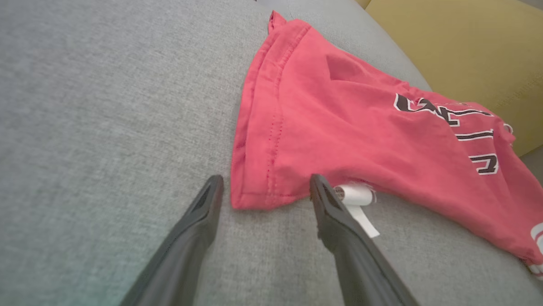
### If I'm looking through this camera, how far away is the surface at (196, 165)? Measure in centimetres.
10.0 centimetres

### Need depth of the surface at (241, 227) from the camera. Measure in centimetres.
9.4 centimetres

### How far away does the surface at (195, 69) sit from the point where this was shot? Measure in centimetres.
13.5 centimetres

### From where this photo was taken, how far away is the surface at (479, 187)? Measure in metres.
0.194 metres

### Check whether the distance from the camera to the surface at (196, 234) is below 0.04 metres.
nope

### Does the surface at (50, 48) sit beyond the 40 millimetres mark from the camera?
yep

